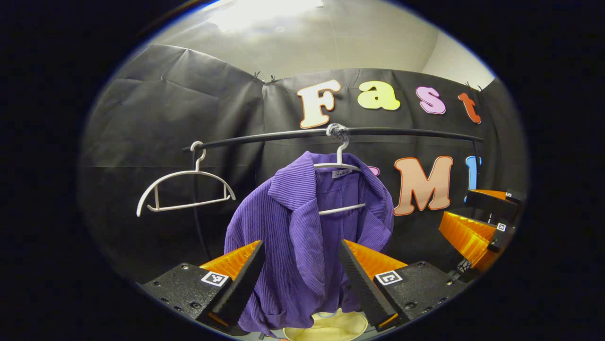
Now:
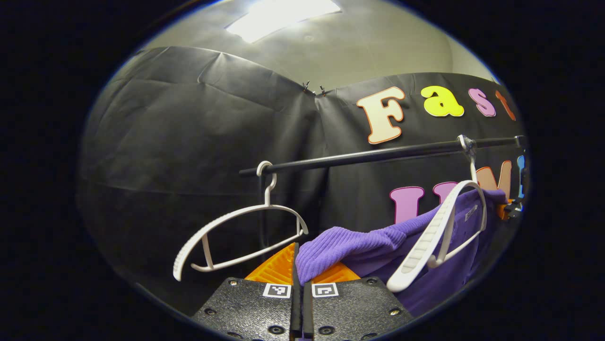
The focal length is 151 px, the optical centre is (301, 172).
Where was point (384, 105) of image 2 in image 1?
[320, 95]
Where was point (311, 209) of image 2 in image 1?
[244, 183]
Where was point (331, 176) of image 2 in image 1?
[265, 155]
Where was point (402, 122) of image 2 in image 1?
[332, 111]
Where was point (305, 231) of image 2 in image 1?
[232, 197]
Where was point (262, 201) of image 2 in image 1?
[193, 169]
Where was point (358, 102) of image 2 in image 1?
[298, 92]
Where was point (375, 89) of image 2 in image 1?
[318, 81]
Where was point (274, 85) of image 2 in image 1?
[224, 77]
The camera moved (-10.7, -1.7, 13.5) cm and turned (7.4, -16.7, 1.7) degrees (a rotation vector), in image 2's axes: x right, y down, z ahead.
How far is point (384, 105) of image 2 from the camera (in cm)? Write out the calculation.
Match in image 1: (320, 95)
Lens distortion: too large to triangulate
Depth ≈ 62.6 cm
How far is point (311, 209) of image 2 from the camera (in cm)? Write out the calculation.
Match in image 1: (244, 183)
Lens distortion: too large to triangulate
Depth ≈ 62.0 cm
